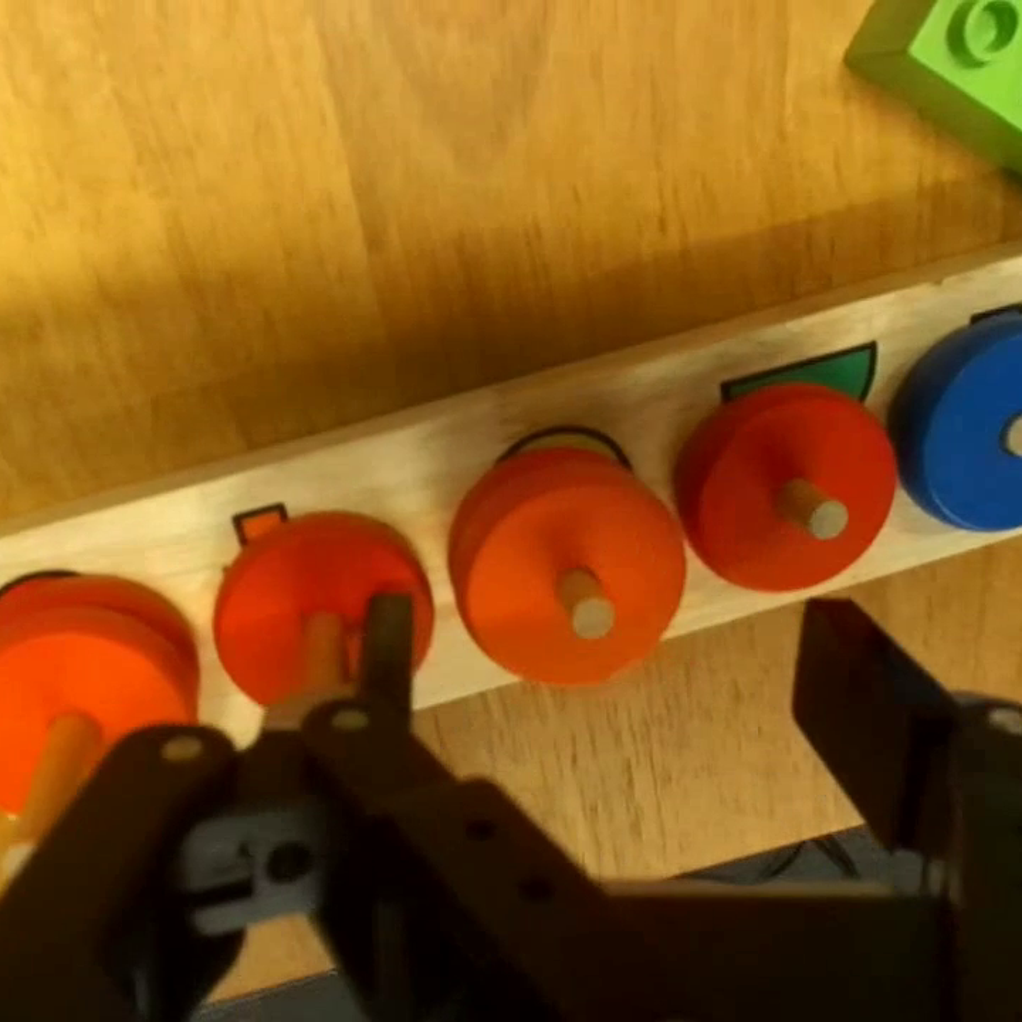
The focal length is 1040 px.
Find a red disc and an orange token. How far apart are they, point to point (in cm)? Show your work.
Red disc: at (276, 596), depth ≈ 16.6 cm
Orange token: at (567, 547), depth ≈ 15.8 cm
Gap in the image plane ≈ 4.6 cm
Depth gap = 16.6 - 15.8 = 0.8 cm
Distance = √(gap in the image plane² + depth gap²) = √(4.6² + 0.8²) = 4.7 cm
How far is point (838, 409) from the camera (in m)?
0.164
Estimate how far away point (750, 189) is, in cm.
17.5
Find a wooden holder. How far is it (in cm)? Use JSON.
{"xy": [419, 466], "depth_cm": 17.1}
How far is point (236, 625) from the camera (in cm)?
16.6
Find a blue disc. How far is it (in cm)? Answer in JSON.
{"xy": [1005, 439], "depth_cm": 16.7}
